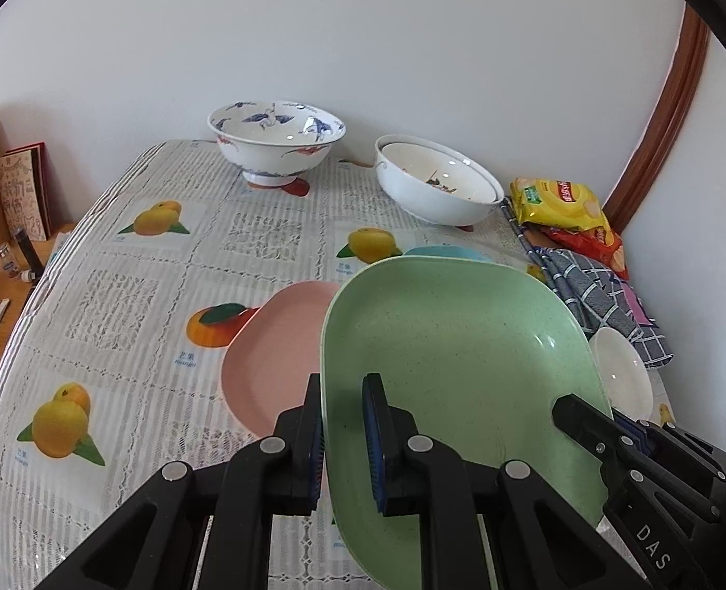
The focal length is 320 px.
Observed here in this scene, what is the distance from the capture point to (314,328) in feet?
0.812

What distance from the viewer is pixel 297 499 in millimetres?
63

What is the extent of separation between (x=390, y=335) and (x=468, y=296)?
0.052 m

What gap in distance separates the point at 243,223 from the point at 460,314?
258 millimetres

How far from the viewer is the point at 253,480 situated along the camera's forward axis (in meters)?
0.061

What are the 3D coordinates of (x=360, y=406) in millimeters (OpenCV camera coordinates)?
(-1, 45, 124)

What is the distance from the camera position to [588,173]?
1.796 ft

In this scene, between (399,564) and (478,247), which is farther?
(478,247)

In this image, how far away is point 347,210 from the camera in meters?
0.394

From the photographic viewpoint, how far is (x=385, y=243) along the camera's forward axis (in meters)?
0.353

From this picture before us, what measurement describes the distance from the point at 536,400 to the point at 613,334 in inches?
10.00

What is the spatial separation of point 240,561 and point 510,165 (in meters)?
0.660

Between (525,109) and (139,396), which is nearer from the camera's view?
(139,396)

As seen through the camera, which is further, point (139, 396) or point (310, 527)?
point (139, 396)

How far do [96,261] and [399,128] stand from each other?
1.558 ft

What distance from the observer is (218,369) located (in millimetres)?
216

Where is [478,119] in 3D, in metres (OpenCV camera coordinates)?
(0.205, -0.307, 0.472)

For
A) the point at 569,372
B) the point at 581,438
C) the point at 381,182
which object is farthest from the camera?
the point at 381,182

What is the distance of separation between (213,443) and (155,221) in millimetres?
251

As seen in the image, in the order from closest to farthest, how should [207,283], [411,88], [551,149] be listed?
[207,283], [411,88], [551,149]

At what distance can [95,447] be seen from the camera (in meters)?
0.142

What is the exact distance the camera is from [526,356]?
0.160 metres

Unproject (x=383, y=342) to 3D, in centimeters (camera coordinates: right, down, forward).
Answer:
(1.0, 2.2, 14.8)
